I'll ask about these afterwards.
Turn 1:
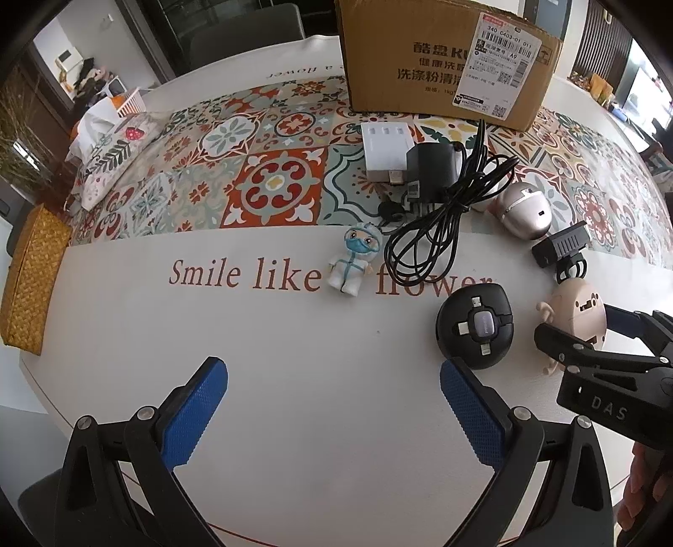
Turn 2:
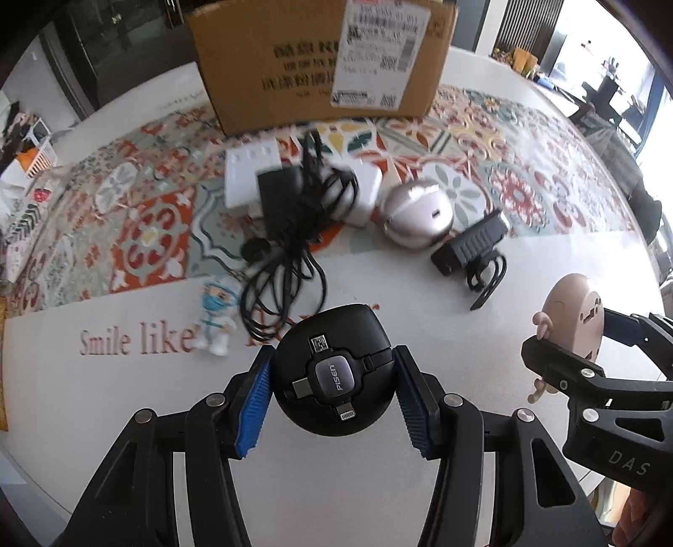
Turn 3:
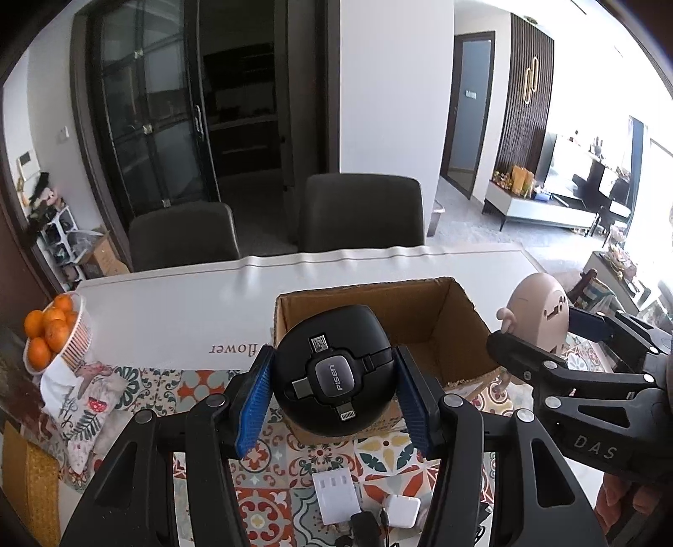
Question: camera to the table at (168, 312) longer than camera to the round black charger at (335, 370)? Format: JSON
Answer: {"answer": true}

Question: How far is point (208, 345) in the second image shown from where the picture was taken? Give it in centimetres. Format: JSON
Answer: {"answer_cm": 15.0}

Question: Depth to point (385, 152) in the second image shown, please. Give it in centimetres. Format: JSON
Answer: {"answer_cm": 22.6}

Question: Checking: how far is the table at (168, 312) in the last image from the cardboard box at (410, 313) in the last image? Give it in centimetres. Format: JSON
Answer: {"answer_cm": 49.1}

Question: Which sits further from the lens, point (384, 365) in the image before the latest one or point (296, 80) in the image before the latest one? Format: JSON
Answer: {"answer": "point (296, 80) in the image before the latest one"}

